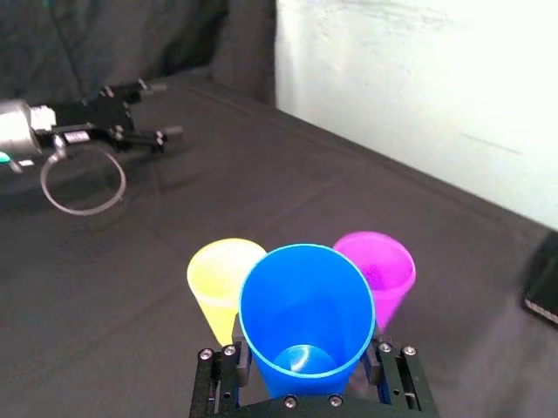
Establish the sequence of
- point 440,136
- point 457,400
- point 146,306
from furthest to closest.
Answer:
point 440,136 > point 146,306 > point 457,400

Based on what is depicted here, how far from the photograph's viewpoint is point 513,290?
0.345m

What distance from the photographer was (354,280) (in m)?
0.165

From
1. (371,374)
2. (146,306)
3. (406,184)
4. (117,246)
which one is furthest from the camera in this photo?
(406,184)

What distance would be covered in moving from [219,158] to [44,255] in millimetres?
270

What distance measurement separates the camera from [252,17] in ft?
2.674

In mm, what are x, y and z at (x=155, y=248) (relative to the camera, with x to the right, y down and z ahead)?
(-146, 39, 394)

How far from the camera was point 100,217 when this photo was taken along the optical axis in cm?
43.7

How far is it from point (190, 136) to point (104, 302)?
35.0 cm

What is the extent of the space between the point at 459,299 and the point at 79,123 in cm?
43.4

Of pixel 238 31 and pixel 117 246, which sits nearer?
pixel 117 246

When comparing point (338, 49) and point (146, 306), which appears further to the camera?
point (338, 49)

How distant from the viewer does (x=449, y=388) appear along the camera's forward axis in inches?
10.71

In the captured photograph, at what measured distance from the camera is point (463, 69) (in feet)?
2.135

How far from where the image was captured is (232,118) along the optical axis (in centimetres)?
65.8

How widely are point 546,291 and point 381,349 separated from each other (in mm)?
240

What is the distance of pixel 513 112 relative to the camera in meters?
0.619

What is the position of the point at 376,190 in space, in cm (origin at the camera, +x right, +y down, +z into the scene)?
(13.0, -3.4, 47.6)

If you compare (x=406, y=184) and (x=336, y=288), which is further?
(x=406, y=184)

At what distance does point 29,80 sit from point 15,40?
2.82 inches

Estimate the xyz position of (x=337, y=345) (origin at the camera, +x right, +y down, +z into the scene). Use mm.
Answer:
(30, 72, 188)

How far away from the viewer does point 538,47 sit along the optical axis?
0.554 metres

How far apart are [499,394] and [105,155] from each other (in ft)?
1.933
